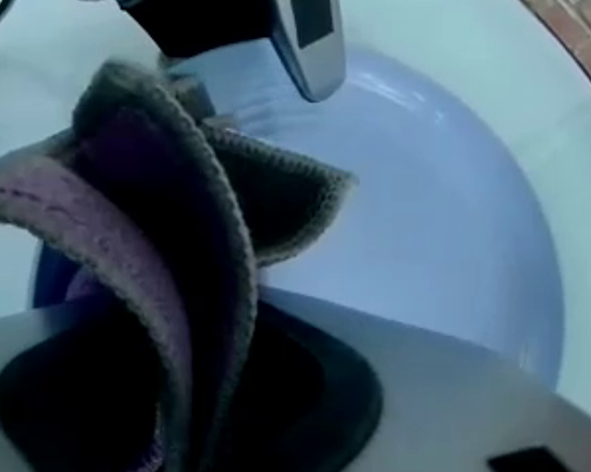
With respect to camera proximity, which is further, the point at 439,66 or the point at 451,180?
the point at 439,66

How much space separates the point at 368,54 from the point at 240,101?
82 millimetres

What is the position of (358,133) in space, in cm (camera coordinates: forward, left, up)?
(16.9, -3.8, 5.6)

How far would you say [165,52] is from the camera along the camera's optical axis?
13.1 cm

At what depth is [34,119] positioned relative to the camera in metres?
0.11

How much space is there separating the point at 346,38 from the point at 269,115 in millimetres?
123

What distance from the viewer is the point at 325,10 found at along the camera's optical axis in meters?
0.10

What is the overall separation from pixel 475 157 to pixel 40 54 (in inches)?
10.82

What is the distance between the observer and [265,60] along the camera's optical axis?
0.13 m

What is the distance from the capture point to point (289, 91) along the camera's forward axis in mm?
152

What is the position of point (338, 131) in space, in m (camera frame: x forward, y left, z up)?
(0.166, -0.026, 0.057)

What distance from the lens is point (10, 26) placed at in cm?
10.5

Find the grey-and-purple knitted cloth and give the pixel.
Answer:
(163, 198)

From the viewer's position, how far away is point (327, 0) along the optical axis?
0.10 metres

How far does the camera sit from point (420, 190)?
17.3cm

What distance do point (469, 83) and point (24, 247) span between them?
13.38 inches

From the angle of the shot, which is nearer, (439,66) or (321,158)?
(321,158)

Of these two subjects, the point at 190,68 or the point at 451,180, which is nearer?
the point at 190,68
